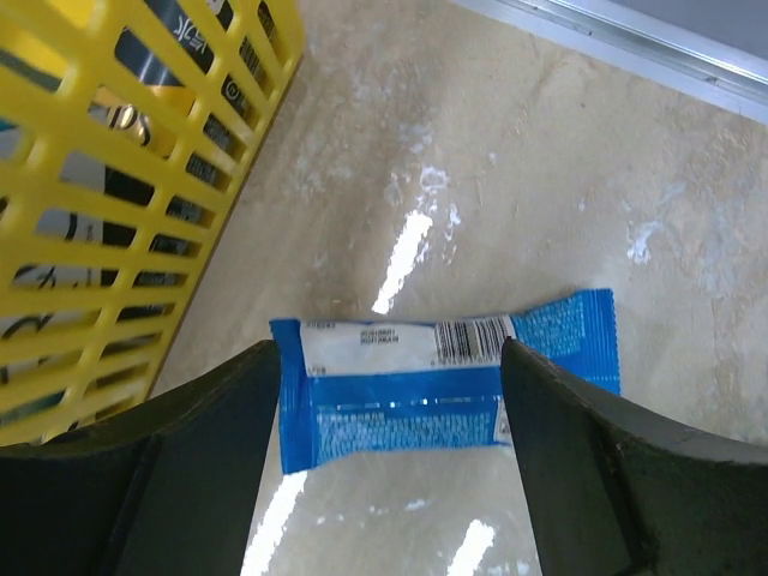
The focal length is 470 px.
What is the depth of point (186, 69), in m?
0.136
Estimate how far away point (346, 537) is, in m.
0.210
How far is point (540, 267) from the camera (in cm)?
20.2
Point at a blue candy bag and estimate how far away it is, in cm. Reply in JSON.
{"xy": [385, 384], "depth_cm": 18.2}
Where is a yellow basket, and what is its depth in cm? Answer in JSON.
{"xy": [102, 263], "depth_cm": 13.9}
